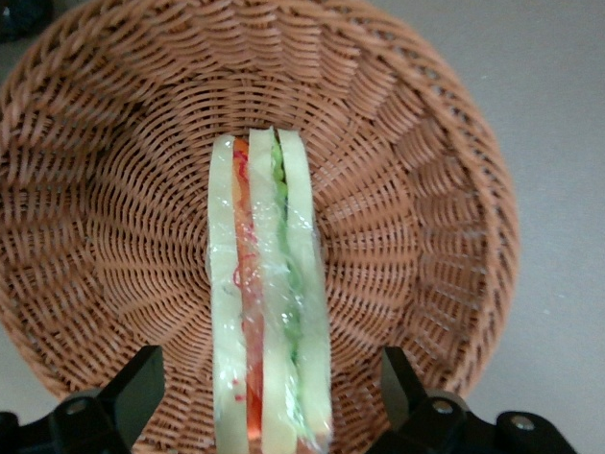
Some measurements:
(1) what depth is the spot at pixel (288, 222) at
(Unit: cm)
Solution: 17.2
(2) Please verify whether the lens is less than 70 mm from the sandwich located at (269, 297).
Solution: no
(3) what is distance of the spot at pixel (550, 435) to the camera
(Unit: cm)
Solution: 9.1
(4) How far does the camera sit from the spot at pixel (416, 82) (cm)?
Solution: 16.3
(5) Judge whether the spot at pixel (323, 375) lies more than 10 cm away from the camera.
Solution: yes
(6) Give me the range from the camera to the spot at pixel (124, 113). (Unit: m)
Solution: 0.219
